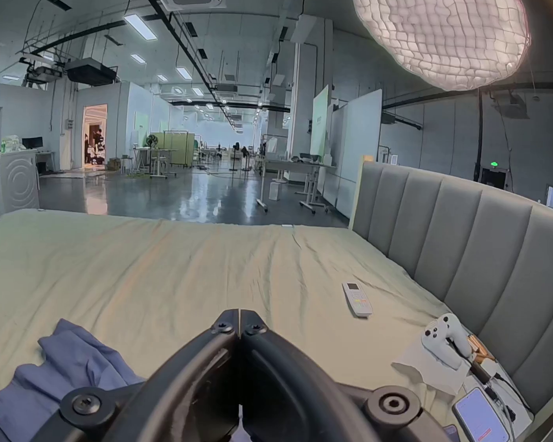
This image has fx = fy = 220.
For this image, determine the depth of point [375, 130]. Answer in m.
Approximately 2.411 m.
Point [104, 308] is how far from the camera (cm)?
Approximately 35.3 cm.
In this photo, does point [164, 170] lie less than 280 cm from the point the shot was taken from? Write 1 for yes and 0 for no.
0
